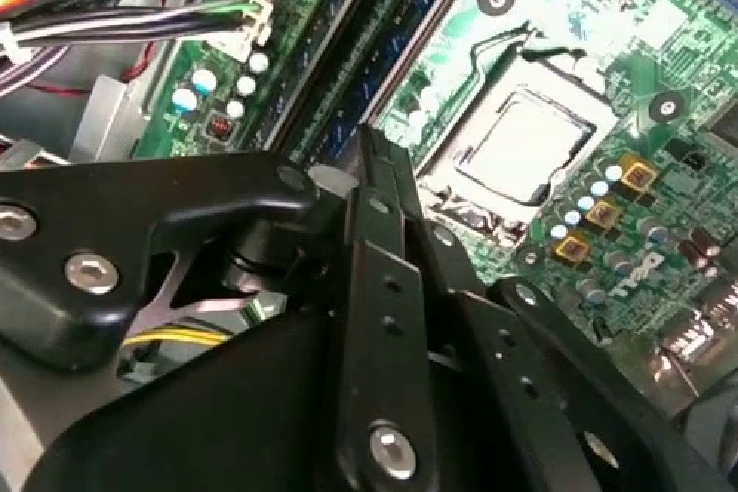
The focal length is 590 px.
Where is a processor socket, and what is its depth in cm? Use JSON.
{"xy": [534, 122], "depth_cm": 19.9}
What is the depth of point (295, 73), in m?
0.181
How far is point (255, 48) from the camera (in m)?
0.179
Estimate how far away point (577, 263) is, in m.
0.238
